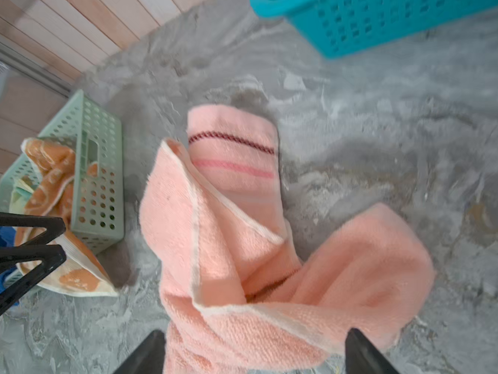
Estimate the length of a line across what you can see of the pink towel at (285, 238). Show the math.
Physical span ~ 22.8 cm
Endpoints: (267, 120), (306, 367)
Span in pixels = sqrt((306 - 267)**2 + (367 - 120)**2) = 250 px
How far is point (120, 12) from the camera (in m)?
0.50
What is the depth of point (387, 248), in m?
0.18
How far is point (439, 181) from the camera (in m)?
0.20
